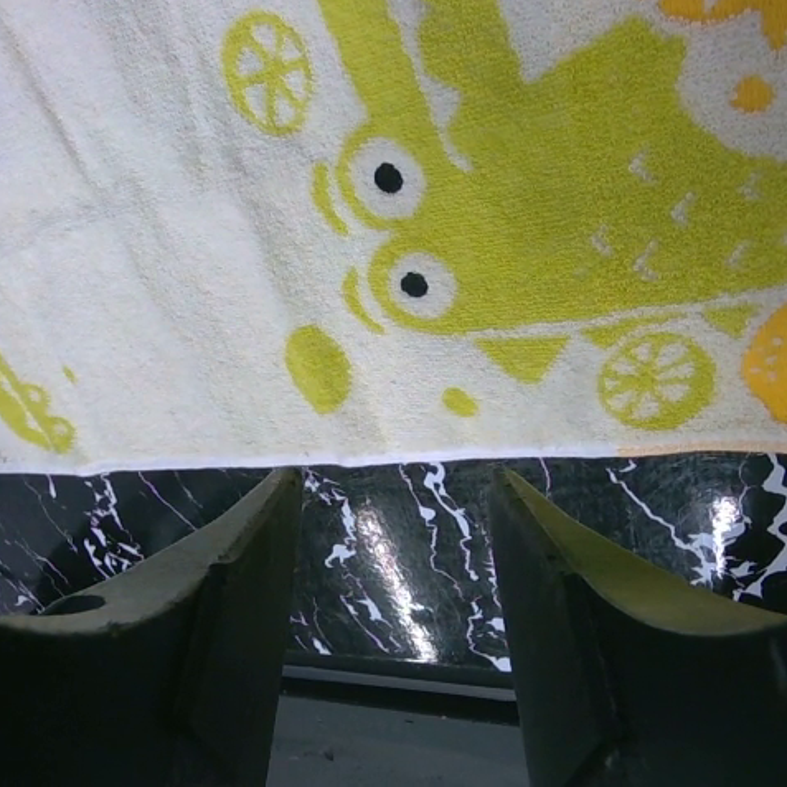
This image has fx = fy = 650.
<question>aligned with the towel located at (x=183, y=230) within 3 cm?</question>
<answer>No.</answer>
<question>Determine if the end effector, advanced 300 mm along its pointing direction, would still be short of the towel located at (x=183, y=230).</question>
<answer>No.</answer>
